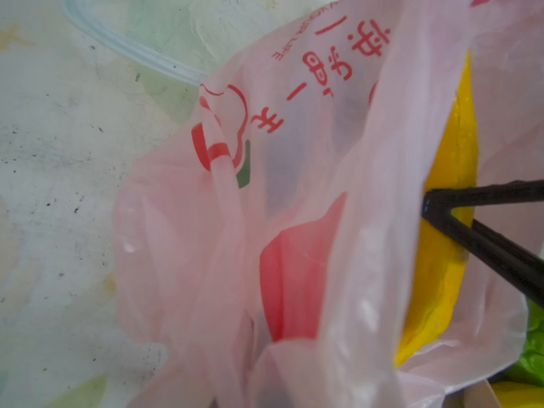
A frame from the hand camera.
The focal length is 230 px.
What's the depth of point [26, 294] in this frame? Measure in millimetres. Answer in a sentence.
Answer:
From the lens, point [26, 294] is about 116 millimetres away.
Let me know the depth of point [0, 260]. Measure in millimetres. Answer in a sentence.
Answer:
The camera sees point [0, 260] at a depth of 114 millimetres.
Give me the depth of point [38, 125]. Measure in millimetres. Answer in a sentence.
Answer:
The distance between the lens and point [38, 125] is 137 millimetres.
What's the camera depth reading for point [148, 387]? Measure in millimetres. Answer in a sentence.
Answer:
The photo places point [148, 387] at a depth of 129 millimetres.
